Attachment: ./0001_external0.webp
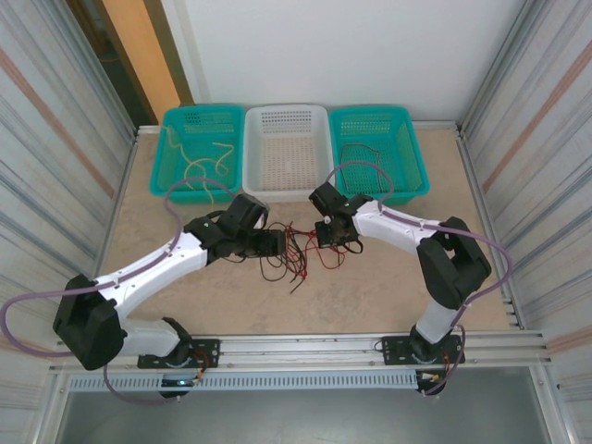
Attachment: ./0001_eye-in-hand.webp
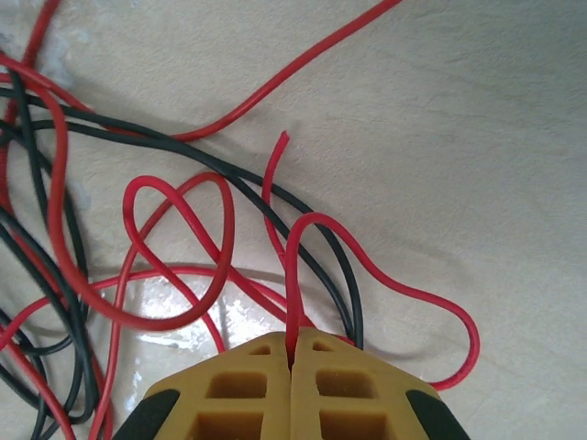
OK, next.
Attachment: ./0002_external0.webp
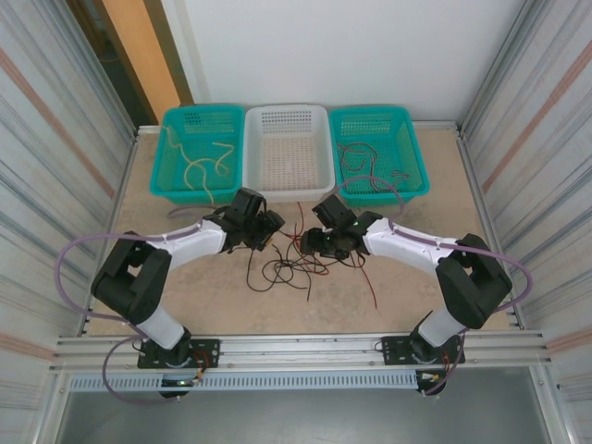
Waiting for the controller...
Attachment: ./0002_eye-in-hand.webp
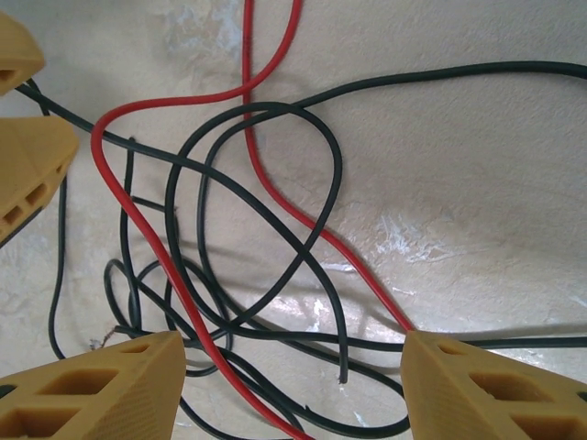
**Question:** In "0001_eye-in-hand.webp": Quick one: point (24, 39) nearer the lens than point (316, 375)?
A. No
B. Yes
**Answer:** A. No

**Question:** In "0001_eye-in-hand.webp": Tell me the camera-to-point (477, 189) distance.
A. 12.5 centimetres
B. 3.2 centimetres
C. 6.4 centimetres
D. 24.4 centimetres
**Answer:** A. 12.5 centimetres

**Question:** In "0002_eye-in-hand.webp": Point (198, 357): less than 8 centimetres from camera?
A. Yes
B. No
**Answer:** B. No

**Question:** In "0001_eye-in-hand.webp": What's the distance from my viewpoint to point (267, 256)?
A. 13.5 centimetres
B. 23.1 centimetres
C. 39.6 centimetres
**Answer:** A. 13.5 centimetres

